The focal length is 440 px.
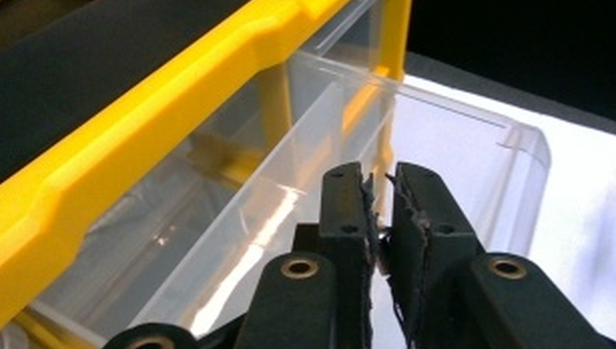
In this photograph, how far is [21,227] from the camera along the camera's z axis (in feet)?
0.310

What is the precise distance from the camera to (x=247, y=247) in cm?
14.8

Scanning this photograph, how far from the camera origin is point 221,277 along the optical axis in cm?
13.8

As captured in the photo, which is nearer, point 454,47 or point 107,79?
point 107,79

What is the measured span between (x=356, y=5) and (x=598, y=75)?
1386mm

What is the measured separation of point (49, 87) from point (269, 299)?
3.93 inches

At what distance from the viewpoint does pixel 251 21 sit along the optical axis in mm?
147

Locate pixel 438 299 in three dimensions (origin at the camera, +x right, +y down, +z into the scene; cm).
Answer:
(2.4, 2.3, 7.7)

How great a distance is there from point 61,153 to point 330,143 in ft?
0.330

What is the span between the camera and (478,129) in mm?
149

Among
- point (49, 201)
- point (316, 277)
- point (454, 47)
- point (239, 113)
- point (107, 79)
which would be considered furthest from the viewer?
point (454, 47)

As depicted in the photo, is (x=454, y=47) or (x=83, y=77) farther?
(x=454, y=47)

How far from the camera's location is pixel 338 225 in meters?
0.081

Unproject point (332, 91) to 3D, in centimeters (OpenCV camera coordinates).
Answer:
(0.9, -3.1, 16.1)

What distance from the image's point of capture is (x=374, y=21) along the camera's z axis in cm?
26.2

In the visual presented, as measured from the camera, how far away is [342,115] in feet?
0.585

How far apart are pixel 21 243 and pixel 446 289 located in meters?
0.087

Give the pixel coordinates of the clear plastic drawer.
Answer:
(434, 157)
